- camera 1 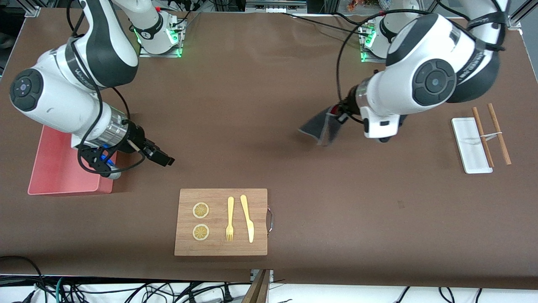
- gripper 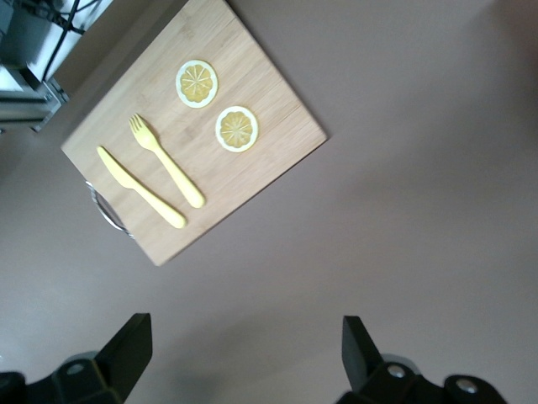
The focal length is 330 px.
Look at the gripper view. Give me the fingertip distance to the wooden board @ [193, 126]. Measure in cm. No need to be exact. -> 34 cm.
